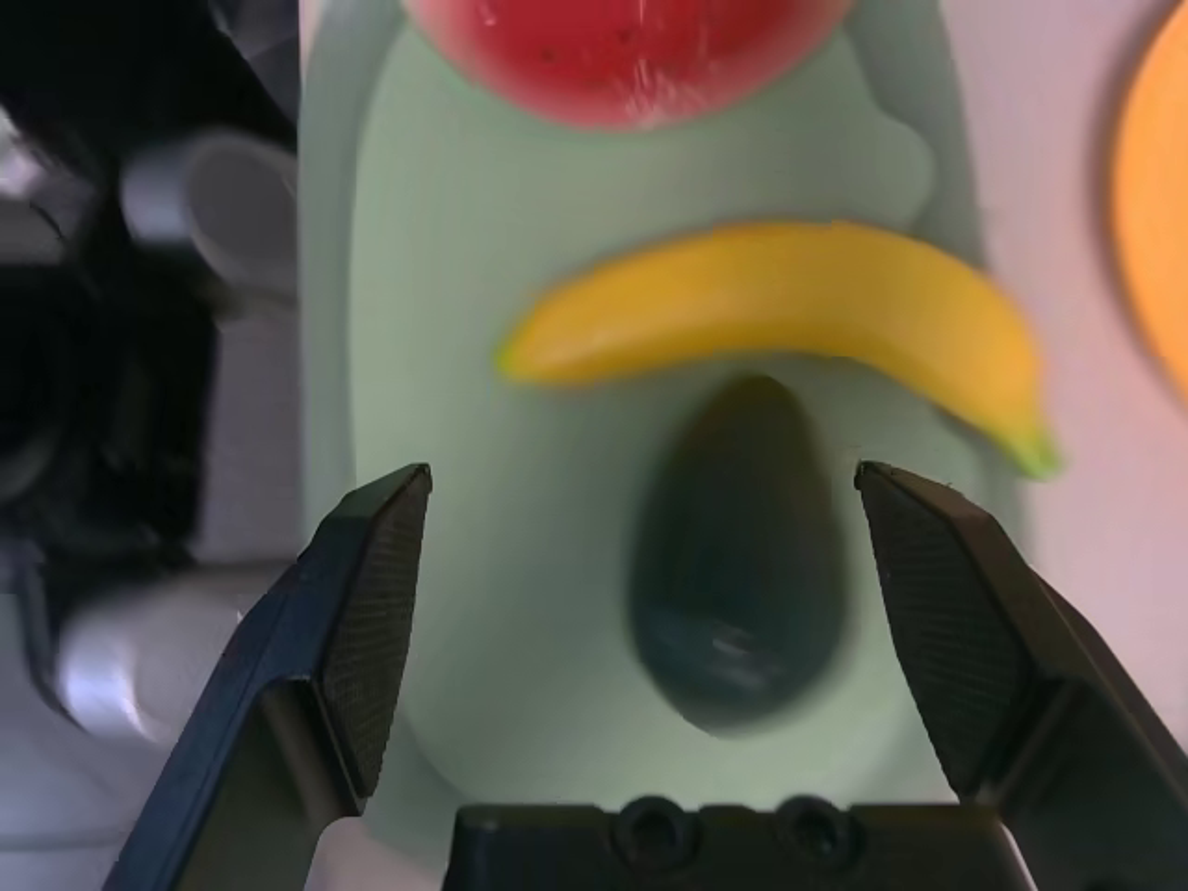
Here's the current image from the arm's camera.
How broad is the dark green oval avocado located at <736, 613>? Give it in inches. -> 2.4
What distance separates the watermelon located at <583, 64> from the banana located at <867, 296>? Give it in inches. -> 4.4
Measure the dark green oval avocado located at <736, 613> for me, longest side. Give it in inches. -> 3.8
